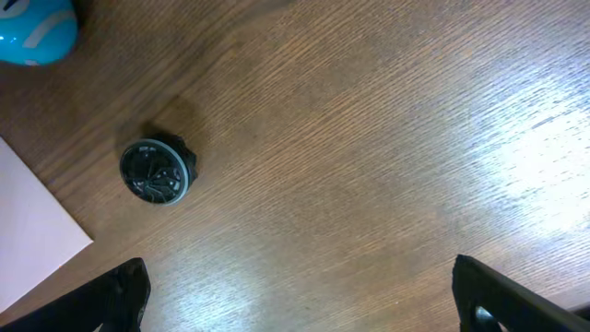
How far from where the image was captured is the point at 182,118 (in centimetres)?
22.3

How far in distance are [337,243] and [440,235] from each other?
0.259 feet

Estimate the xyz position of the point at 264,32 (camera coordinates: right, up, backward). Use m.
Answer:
(-0.018, 0.086, -0.194)

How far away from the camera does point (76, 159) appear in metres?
0.25

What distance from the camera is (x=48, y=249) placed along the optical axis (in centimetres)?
28.9

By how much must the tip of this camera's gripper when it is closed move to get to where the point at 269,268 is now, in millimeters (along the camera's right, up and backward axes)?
(-20, -57, -169)

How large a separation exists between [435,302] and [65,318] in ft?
0.88

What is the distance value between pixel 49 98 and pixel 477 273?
0.30 metres

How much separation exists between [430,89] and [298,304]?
0.21 m

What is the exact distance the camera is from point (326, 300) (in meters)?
0.27

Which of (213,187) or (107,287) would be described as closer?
(107,287)

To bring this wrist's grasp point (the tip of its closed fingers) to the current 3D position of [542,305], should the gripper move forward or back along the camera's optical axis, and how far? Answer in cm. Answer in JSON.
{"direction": "back", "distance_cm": 3.3}

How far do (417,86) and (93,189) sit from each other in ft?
0.89

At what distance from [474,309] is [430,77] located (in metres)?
0.15

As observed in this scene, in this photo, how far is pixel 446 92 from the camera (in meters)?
0.19

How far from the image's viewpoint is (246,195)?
0.24 metres

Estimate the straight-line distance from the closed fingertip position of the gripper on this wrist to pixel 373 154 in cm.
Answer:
13.9

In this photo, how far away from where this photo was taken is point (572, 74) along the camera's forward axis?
0.18 metres

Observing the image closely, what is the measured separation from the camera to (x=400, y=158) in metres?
0.21

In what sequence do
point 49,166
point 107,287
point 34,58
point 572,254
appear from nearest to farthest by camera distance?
point 107,287 < point 34,58 < point 572,254 < point 49,166

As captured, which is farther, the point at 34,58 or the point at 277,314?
the point at 277,314

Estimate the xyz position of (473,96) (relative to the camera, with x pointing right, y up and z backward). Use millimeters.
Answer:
(116, 44, -190)

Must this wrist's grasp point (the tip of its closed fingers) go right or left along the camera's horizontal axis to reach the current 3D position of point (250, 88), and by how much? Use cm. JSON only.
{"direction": "left", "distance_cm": 2.9}

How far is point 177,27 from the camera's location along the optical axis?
200mm

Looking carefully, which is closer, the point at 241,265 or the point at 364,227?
the point at 364,227

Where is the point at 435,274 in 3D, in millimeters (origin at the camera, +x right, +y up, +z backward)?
(117, -89, -242)

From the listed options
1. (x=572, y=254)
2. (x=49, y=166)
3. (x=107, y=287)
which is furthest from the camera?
(x=49, y=166)
